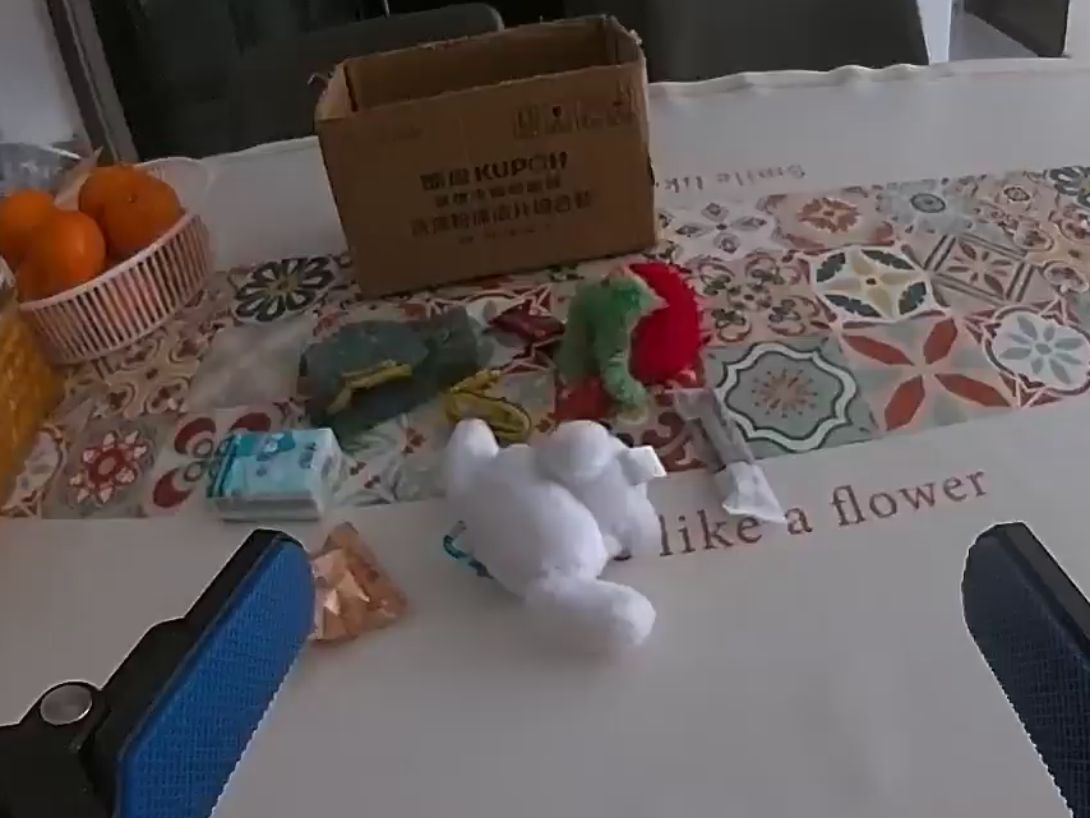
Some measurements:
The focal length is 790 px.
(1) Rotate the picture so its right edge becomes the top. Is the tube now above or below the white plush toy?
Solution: above
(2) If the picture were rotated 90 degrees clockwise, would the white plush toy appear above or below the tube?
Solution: above
